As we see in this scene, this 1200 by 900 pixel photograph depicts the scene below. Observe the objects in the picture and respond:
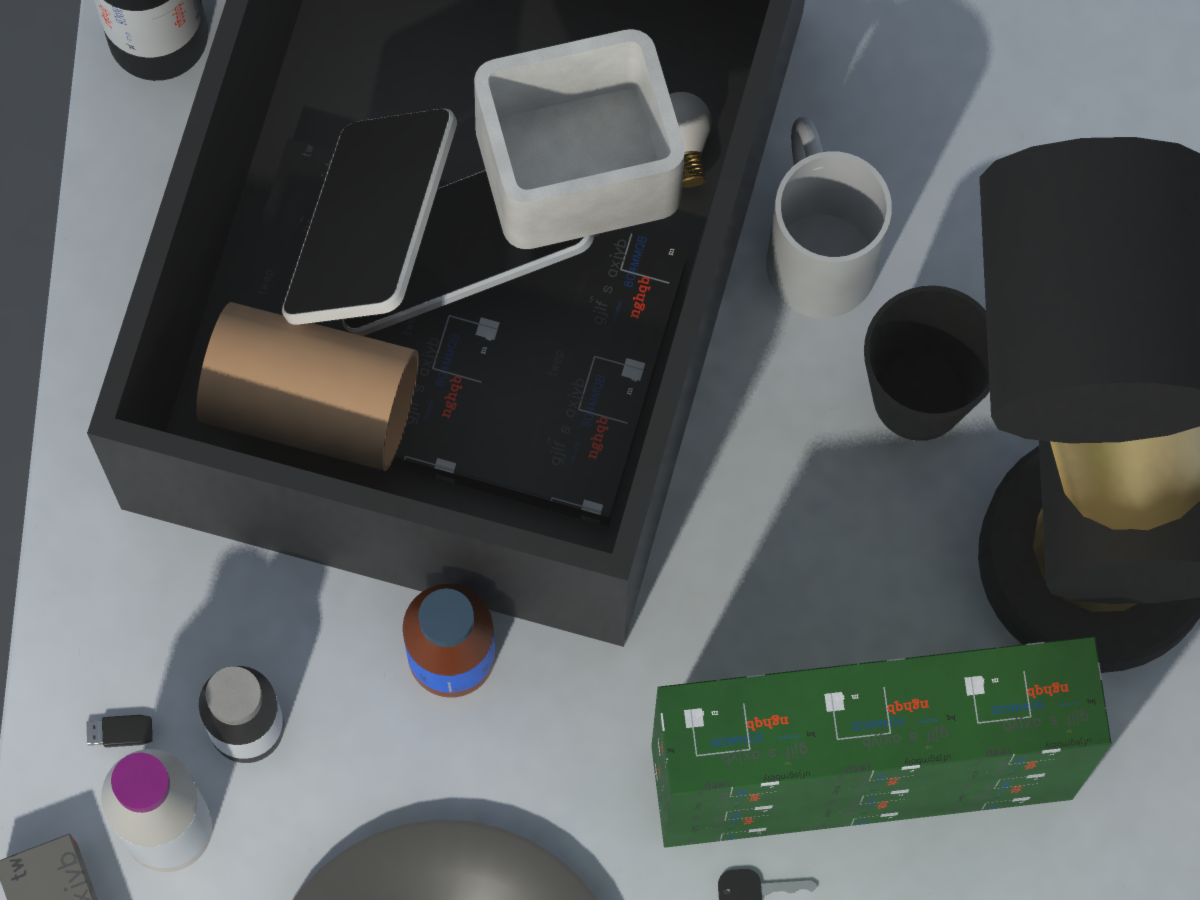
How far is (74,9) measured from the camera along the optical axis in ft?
10.229

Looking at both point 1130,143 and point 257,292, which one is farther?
point 257,292

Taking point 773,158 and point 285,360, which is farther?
point 773,158

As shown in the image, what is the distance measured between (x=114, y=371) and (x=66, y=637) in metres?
0.207

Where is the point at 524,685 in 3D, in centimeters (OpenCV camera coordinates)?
(-4.3, 13.4, 229.9)

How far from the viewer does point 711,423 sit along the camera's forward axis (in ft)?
7.674

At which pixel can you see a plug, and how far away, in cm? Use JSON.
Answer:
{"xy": [120, 731], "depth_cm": 228.3}

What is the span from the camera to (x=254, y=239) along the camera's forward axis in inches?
93.01

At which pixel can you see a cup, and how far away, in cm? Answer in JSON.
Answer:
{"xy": [927, 360], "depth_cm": 234.5}

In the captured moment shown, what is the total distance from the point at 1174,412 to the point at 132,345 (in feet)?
2.074

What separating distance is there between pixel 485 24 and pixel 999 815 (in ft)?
1.827

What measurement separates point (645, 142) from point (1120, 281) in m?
0.563

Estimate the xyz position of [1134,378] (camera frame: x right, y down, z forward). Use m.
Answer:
(0.231, -0.031, 1.747)

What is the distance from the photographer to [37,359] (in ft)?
9.995

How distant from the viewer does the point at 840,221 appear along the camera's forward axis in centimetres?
236.7

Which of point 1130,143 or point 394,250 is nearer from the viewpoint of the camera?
point 1130,143

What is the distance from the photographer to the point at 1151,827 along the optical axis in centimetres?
228.1

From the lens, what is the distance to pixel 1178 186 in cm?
177.9

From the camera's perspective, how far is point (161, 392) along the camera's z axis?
2.282 metres
